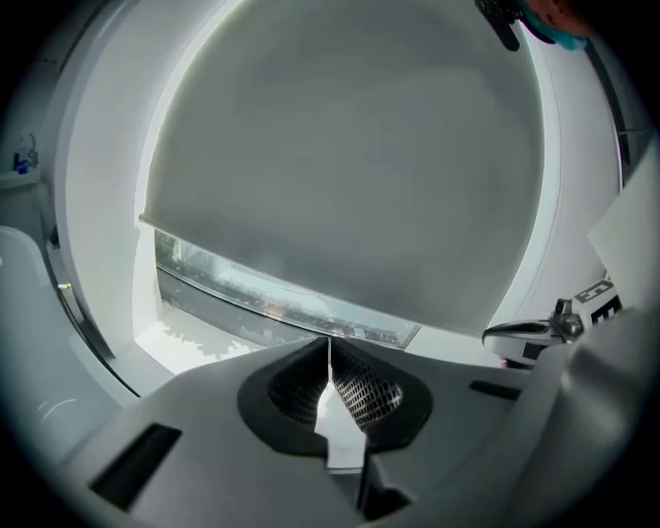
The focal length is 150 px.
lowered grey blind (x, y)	(350, 175)
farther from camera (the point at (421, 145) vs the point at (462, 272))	point at (462, 272)
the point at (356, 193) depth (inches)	8
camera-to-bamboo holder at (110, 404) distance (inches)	No bamboo holder in view
